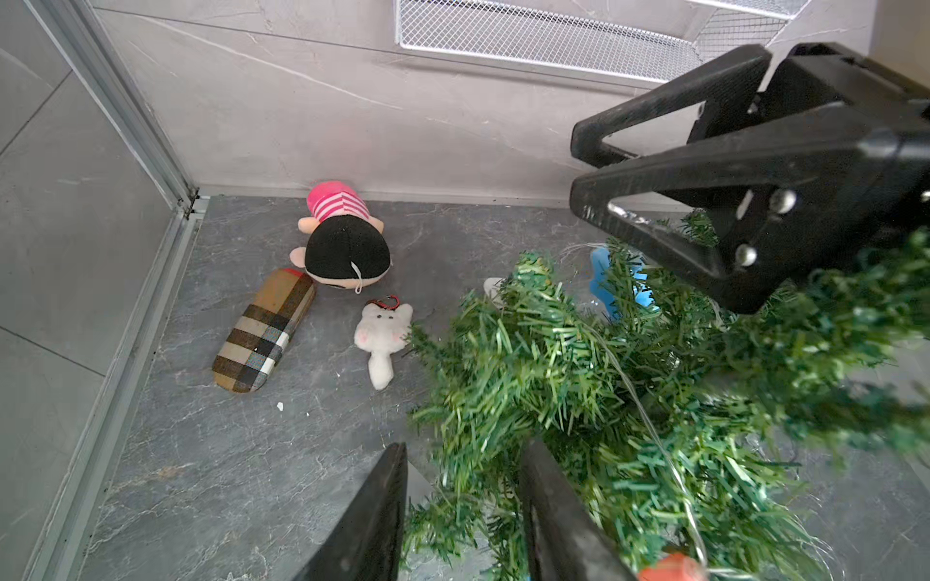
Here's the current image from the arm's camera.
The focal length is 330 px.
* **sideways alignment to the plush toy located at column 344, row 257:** 6.3in to the left
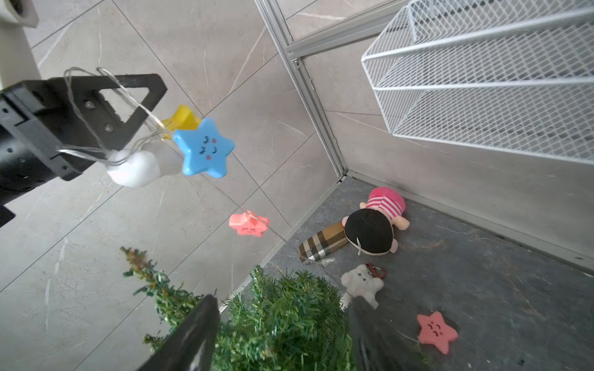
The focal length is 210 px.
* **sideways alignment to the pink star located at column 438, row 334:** 10.5in to the right
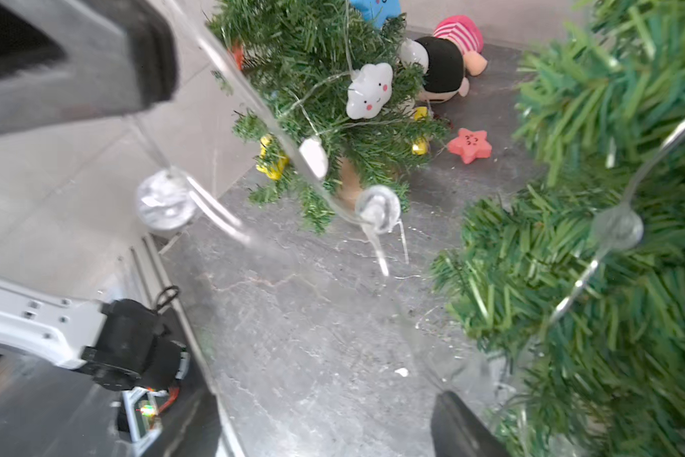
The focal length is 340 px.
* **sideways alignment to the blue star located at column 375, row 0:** 1.6in to the right
